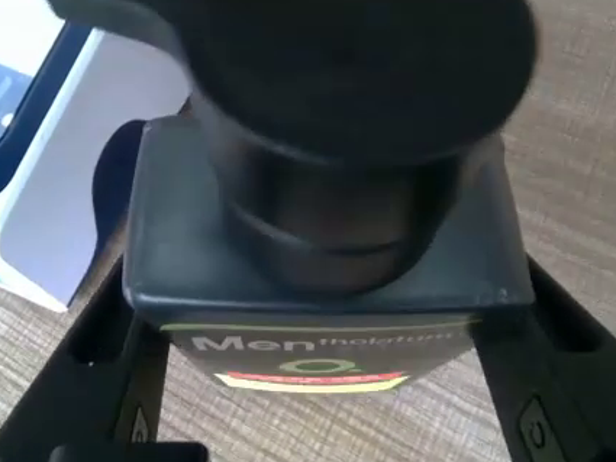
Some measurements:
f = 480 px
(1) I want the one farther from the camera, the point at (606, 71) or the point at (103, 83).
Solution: the point at (606, 71)
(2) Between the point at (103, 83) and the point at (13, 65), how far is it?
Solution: 29 mm
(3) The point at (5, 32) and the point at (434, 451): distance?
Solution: 194 mm
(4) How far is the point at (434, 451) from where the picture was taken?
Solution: 152 mm
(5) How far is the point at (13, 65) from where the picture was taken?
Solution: 141 mm
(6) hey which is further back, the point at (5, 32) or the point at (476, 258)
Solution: the point at (5, 32)
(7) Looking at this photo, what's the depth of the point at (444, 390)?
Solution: 160 mm
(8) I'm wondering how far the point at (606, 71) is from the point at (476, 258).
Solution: 183 mm
